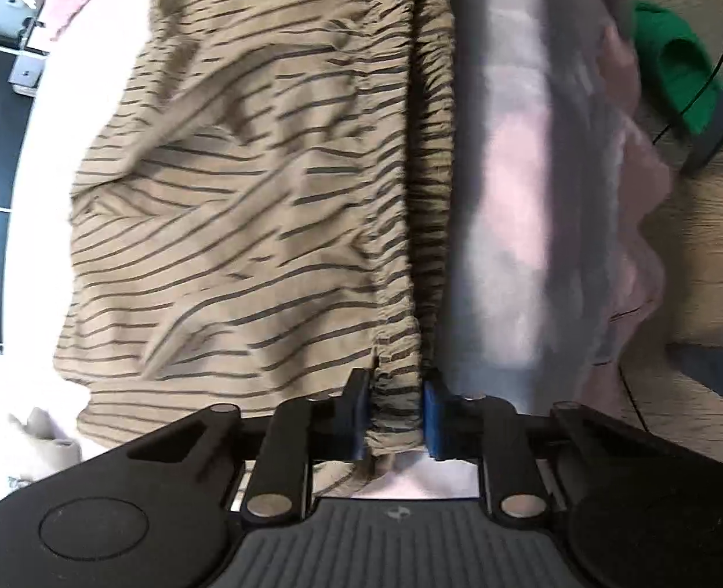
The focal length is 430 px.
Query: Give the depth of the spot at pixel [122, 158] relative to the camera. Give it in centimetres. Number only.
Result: 22.7
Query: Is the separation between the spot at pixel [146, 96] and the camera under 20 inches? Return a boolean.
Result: true
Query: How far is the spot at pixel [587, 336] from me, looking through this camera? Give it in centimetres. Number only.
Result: 18.3
